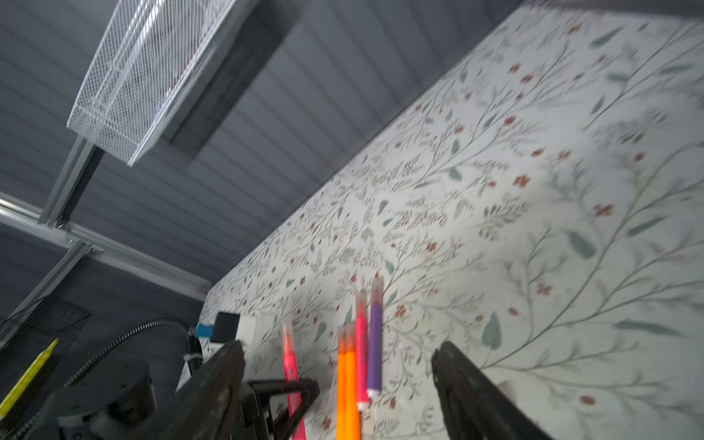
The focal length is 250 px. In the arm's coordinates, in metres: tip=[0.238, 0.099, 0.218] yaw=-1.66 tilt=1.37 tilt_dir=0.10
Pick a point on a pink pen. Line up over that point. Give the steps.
Pink pen: pixel (363, 343)
Where the gripper would land: (510, 429)
Gap right in the picture: about -0.132 m
Gap up in the picture: about 0.096 m
Picture right, in the arm's axes = (cos(yaw), sin(yaw)) = (cos(-1.66), sin(-1.66)) = (-0.089, -0.996)
Picture up, in the arm's axes = (-sin(yaw), cos(yaw)) = (0.996, -0.089)
Move = gap right * picture right + gap up * picture up = -0.132 * (-0.089, -0.996) + 0.096 * (0.996, -0.089) = (0.107, 0.123) m
Goal = tip + move = (0.238, 0.099) + (0.107, 0.123) = (0.345, 0.222) m
Length of the move = sqrt(0.107^2 + 0.123^2) = 0.163 m
Already lined up (within 0.02 m)? 0.163 >= 0.02, so no
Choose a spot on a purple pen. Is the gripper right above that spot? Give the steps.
Purple pen: pixel (377, 286)
Where the gripper would land: (510, 429)
Gap right in the picture: about -0.101 m
Gap up in the picture: about 0.163 m
Picture right, in the arm's axes = (cos(yaw), sin(yaw)) = (cos(-1.66), sin(-1.66)) = (-0.089, -0.996)
Picture up, in the arm's axes = (-sin(yaw), cos(yaw)) = (0.996, -0.089)
Move = gap right * picture right + gap up * picture up = -0.101 * (-0.089, -0.996) + 0.163 * (0.996, -0.089) = (0.171, 0.086) m
Goal = tip + move = (0.238, 0.099) + (0.171, 0.086) = (0.409, 0.185) m
Length of the move = sqrt(0.171^2 + 0.086^2) = 0.191 m
Lined up (within 0.02 m)? 0.191 >= 0.02, so no
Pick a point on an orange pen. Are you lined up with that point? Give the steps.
Orange pen: pixel (341, 330)
Where the gripper would land: (510, 429)
Gap right in the picture: about -0.175 m
Gap up in the picture: about 0.125 m
Picture right, in the arm's axes = (cos(yaw), sin(yaw)) = (cos(-1.66), sin(-1.66)) = (-0.089, -0.996)
Picture up, in the arm's axes = (-sin(yaw), cos(yaw)) = (0.996, -0.089)
Move = gap right * picture right + gap up * picture up = -0.175 * (-0.089, -0.996) + 0.125 * (0.996, -0.089) = (0.140, 0.163) m
Goal = tip + move = (0.238, 0.099) + (0.140, 0.163) = (0.378, 0.262) m
Length of the move = sqrt(0.140^2 + 0.163^2) = 0.215 m
Lined up (within 0.02 m)? 0.215 >= 0.02, so no
